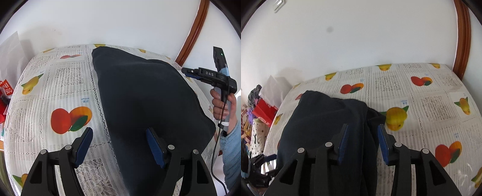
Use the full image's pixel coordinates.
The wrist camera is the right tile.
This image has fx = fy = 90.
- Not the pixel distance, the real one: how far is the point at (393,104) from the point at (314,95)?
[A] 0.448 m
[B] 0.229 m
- B
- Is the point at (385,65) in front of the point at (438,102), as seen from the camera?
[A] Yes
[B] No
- B
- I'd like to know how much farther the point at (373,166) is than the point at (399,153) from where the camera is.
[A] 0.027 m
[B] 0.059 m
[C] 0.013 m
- B
